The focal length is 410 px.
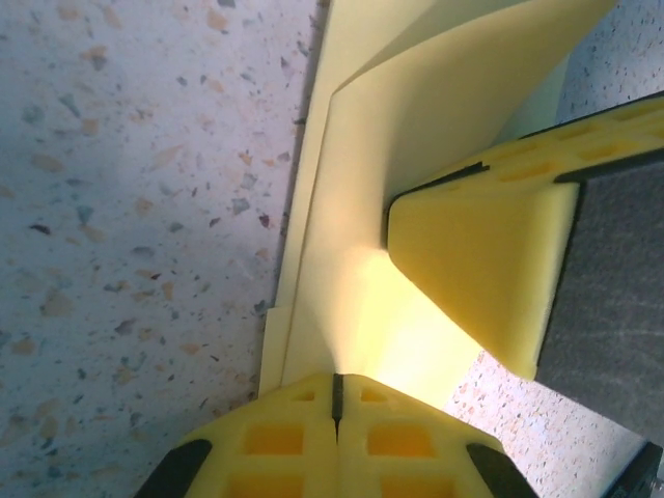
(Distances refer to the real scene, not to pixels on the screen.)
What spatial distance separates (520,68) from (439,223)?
5.9cm

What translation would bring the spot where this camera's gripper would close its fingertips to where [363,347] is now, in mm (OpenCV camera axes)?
(6, -11, 4)

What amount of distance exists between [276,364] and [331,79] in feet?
0.186

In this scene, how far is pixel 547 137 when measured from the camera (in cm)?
9.0

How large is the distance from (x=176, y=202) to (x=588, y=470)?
306 mm

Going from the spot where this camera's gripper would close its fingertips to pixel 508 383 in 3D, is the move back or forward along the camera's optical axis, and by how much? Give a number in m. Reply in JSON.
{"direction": "forward", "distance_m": 0.060}

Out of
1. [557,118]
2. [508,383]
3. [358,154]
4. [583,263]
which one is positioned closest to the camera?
[583,263]

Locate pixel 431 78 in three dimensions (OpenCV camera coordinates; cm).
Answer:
(2.2, -3.7, 8.7)

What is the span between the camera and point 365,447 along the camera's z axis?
6.3 centimetres

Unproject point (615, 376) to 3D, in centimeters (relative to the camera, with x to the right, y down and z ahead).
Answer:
(4.6, 2.1, 6.5)

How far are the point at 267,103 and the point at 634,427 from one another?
0.271 feet

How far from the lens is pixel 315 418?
0.070 metres

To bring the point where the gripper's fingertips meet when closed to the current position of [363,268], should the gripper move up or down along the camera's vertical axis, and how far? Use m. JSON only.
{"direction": "up", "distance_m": 0.030}

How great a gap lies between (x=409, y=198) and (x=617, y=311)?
0.041 m

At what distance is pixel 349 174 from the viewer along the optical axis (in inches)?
3.19

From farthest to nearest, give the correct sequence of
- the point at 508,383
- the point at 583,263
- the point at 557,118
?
1. the point at 508,383
2. the point at 557,118
3. the point at 583,263

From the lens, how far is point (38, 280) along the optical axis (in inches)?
2.17

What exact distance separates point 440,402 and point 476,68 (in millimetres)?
95

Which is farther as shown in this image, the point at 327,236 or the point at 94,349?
the point at 327,236

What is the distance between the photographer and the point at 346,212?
83 mm

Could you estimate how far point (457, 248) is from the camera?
0.243ft

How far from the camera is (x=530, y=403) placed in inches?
6.73

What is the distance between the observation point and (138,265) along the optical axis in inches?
2.46

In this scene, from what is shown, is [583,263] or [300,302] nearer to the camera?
[583,263]

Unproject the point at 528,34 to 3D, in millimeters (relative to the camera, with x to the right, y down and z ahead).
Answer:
(49, -53, 99)

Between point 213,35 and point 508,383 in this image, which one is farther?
point 508,383

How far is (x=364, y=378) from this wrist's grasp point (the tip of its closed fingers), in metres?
0.011
